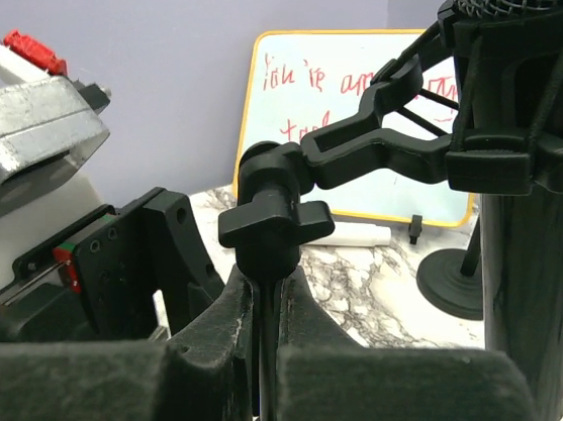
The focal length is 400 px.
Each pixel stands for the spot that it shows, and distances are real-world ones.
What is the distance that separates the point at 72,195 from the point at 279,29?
59.0 centimetres

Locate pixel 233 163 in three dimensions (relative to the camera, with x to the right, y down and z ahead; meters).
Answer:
(-0.088, -0.088, 0.745)

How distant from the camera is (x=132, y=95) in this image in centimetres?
60.7

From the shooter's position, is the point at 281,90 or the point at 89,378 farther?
the point at 281,90

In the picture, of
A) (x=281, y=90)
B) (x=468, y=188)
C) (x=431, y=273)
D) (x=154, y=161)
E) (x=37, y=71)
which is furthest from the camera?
(x=154, y=161)

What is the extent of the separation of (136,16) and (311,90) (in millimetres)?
266

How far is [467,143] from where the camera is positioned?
0.10 meters

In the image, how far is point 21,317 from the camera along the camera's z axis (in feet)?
0.39

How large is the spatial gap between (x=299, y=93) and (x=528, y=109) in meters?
0.54

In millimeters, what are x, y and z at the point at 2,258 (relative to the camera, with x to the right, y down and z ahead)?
(-98, 17, 140)

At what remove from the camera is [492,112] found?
3.98 inches

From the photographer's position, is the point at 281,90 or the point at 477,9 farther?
the point at 281,90

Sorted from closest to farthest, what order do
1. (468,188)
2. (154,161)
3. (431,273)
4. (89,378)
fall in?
(89,378), (468,188), (431,273), (154,161)

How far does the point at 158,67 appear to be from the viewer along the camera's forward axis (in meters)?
0.60

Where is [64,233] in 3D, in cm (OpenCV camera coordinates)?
(-8.7, 0.9, 15.9)

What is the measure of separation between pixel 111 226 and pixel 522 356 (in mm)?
166

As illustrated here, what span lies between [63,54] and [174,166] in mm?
229

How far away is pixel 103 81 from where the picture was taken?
579 millimetres

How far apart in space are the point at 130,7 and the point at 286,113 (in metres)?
0.26

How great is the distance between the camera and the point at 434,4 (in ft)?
2.15

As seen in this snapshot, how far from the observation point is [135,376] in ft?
0.12

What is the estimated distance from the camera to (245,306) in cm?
10.2

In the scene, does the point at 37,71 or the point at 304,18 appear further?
the point at 304,18
